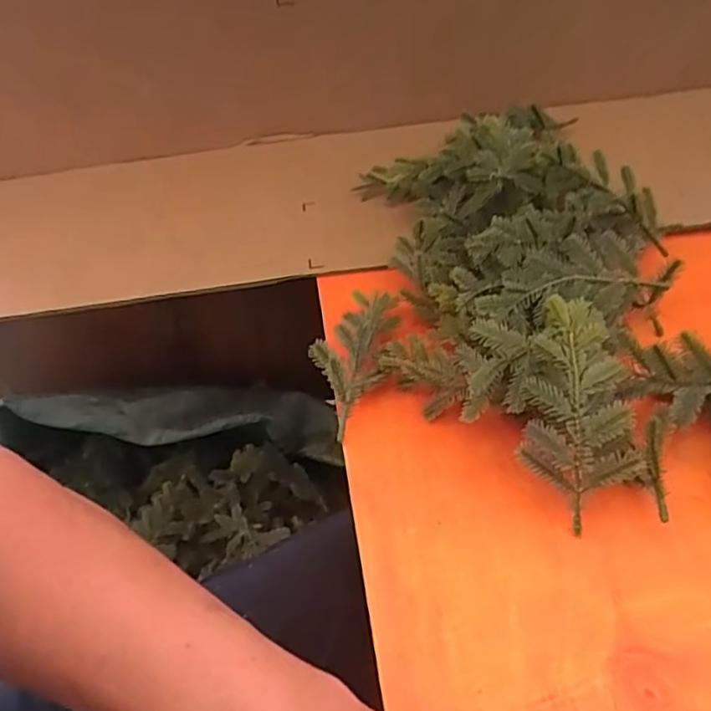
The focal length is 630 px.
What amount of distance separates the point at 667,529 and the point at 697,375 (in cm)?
9.2

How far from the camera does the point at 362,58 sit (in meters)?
0.668

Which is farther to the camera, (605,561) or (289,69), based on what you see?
(289,69)

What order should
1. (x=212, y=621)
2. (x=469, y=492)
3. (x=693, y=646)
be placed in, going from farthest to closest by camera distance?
(x=469, y=492) → (x=693, y=646) → (x=212, y=621)

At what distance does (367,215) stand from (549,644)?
39.5cm

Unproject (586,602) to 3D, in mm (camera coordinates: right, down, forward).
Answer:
(111, 119, 305)

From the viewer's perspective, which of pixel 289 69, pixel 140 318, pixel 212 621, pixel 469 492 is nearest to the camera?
pixel 212 621

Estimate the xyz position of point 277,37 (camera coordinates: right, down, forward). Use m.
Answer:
(-0.066, -0.268, 0.534)

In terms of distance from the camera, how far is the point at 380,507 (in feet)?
1.145

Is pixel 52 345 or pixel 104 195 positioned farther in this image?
pixel 52 345

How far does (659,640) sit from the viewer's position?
11.45 inches

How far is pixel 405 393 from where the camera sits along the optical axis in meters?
0.402

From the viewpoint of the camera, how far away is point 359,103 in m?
0.763

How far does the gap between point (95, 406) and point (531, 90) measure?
631mm

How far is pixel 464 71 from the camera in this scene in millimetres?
738

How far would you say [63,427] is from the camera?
0.682 meters

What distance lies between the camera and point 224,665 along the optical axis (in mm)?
243

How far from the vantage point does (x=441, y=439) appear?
37.9cm

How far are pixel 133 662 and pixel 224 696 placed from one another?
0.038m

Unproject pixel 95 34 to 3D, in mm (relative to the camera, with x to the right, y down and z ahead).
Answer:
(-169, -209, 413)

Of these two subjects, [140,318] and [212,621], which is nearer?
[212,621]

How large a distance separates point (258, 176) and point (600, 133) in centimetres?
35.5

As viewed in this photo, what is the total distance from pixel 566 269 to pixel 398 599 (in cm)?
21.5
